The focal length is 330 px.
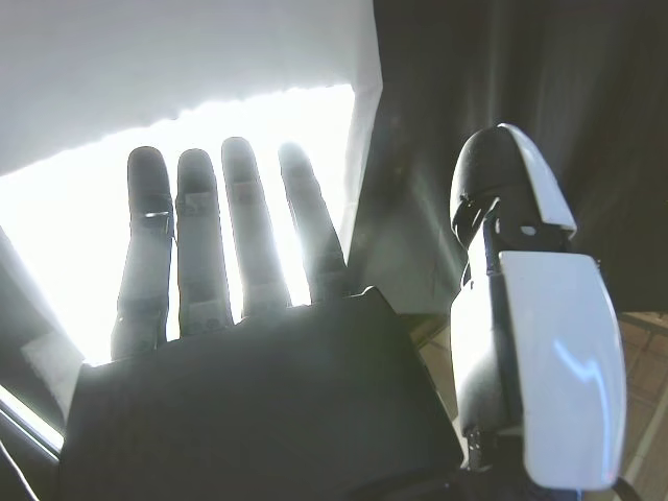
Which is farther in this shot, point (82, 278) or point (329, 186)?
point (329, 186)

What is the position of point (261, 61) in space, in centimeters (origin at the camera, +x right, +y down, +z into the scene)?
(-10.1, -28.3, 44.5)

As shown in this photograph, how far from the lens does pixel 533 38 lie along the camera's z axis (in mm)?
642

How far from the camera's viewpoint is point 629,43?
0.62 m

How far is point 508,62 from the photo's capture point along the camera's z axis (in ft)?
2.20

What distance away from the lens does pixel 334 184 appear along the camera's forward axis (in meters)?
0.67

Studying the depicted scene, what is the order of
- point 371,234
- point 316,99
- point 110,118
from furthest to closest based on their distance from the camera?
point 371,234
point 316,99
point 110,118

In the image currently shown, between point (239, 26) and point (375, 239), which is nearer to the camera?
point (239, 26)

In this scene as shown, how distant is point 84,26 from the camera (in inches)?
12.85

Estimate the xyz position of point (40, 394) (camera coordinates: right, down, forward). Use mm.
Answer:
(-597, 254, 637)

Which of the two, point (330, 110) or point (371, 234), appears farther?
point (371, 234)

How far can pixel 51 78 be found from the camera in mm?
330

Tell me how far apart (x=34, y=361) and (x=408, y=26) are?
38.61 inches

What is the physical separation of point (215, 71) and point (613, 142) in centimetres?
85.6

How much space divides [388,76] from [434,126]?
0.17 meters

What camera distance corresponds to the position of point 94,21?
0.33 m

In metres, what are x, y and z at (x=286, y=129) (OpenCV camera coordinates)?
(-0.077, -0.218, 0.522)

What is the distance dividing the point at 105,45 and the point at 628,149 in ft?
3.31

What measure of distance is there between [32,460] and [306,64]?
0.58 metres

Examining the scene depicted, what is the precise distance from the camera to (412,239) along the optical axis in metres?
0.95

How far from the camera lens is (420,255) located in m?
0.98

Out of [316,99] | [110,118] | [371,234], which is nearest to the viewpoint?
[110,118]

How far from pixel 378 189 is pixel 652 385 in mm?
1592
